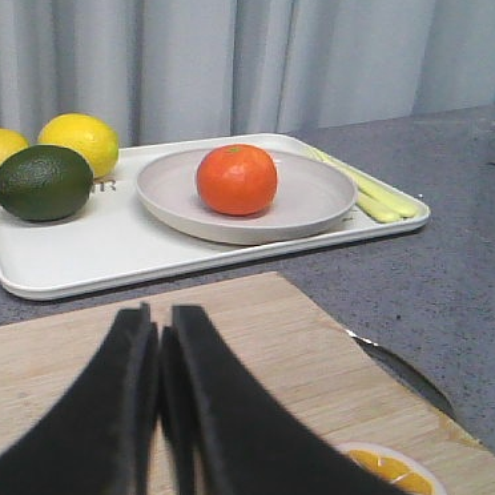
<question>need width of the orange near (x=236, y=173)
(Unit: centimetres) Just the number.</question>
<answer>6.9</answer>
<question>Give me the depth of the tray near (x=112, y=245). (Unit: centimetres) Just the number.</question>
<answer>52.3</answer>
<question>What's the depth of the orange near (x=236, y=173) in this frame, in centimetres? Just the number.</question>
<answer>54.3</answer>
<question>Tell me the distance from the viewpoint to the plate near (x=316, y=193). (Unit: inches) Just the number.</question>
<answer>24.4</answer>
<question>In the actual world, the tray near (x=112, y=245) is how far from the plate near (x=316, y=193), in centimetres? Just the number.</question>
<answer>21.4</answer>
